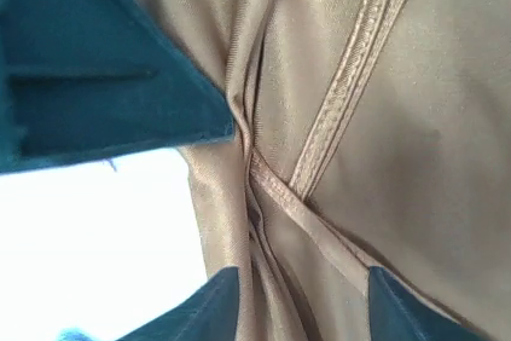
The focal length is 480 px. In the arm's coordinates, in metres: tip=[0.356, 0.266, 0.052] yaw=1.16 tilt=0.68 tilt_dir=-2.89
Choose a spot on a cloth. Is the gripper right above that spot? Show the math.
Cloth: pixel (460, 96)
Where the gripper would land: (348, 236)
Error right in the picture ~ 0.036 m
Error up in the picture ~ 0.054 m
Picture right, in the arm's axes = (cos(yaw), sin(yaw)) = (cos(1.16), sin(1.16)) = (0.399, 0.917)
Picture up, in the arm's axes = (-sin(yaw), cos(yaw)) = (-0.917, 0.399)
Move = error right * picture right + error up * picture up = 0.036 * (0.399, 0.917) + 0.054 * (-0.917, 0.399) = (-0.035, 0.055) m
New position = tip + move = (0.356, 0.266) + (-0.035, 0.055) = (0.321, 0.321) m
Distance to move = sqrt((-0.035)**2 + 0.055**2) = 0.065 m
Lined up (within 0.02 m)? 0.065 >= 0.02, so no
